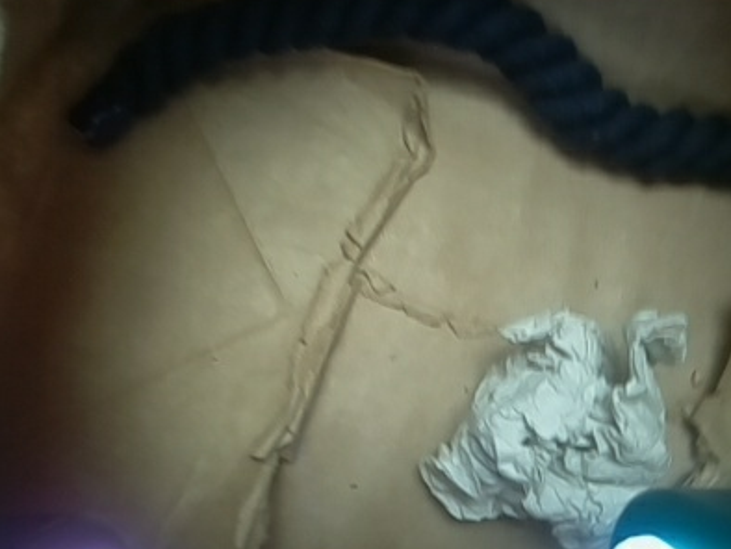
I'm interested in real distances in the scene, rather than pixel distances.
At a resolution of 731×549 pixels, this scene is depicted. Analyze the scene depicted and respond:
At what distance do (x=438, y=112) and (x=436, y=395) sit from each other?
0.086 meters

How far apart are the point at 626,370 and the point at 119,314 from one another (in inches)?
5.22

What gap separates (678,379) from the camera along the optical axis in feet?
0.562

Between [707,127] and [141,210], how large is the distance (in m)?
0.163

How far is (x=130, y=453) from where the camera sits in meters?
0.158

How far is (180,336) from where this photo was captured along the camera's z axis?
16.9cm

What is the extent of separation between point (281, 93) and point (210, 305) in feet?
0.225

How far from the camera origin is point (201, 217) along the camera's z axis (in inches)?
7.08

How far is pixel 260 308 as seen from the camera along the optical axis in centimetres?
17.3

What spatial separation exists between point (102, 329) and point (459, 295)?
101mm

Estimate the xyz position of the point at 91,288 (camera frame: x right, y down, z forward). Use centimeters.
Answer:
(-7.7, 0.3, 17.1)

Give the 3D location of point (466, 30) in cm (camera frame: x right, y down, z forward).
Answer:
(2.7, -6.6, 17.1)

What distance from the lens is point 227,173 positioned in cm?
18.4

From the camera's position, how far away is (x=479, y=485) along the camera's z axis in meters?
0.137

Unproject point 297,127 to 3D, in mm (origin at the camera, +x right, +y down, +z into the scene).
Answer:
(-20, -44, 188)

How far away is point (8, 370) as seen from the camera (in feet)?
0.530

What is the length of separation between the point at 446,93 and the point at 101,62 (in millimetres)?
103

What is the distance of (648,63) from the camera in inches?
6.95
